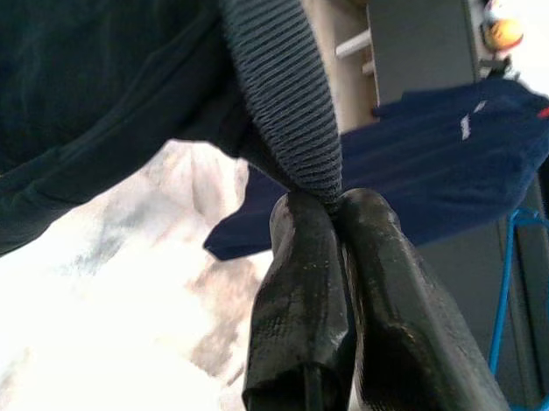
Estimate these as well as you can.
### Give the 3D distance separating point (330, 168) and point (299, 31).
3.1 centimeters.

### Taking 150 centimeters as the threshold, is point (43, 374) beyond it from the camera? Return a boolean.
False

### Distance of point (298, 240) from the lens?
6.8 centimeters.

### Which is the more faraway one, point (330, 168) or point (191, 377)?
Point (191, 377).

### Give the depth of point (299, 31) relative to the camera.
7.3 centimeters.

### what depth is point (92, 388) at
70.0 centimeters.

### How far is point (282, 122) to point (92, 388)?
81.5 centimeters.

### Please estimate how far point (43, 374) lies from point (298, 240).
77.5 centimeters.

